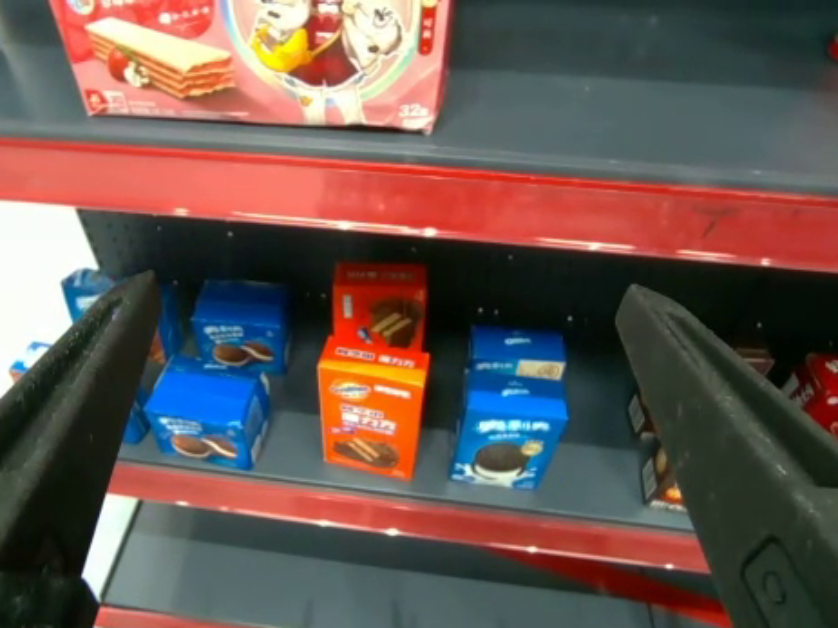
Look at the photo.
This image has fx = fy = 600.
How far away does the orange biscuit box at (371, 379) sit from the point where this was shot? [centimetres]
56.5 cm
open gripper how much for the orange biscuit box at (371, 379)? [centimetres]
10.2 cm
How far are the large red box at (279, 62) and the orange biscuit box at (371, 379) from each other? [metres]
0.306 m
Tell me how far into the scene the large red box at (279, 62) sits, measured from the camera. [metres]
0.341 m
